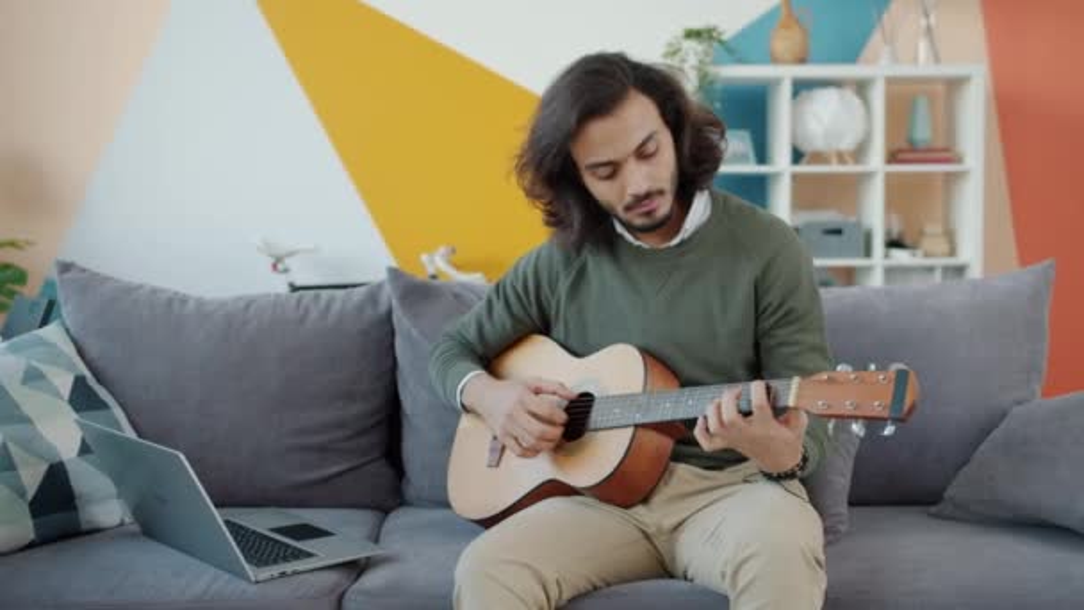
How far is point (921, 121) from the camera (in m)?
3.715
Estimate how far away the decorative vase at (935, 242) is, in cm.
368.0
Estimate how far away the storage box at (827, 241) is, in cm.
364.1
